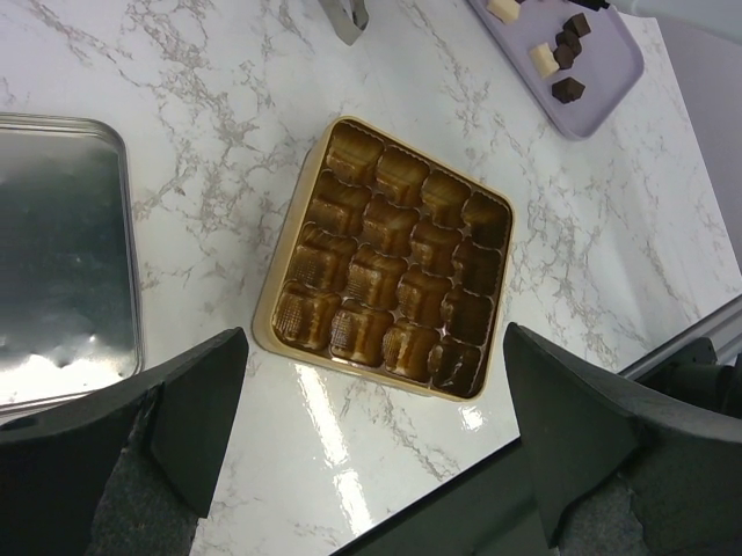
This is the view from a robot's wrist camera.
<question>How far is the silver tin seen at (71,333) displaced sideways from the gripper fingers? Roughly is fine.</question>
<answer>Close to 19 centimeters to the left.</answer>
<question>Compute the distance between the fingertips and the gold tray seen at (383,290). Roughly is fine.</question>
<answer>Estimated at 22 centimeters.</answer>
<question>What distance along the pointing axis separates the jaws from the silver tin? Roughly is fine.</question>
<answer>The silver tin is 8 centimeters ahead.</answer>
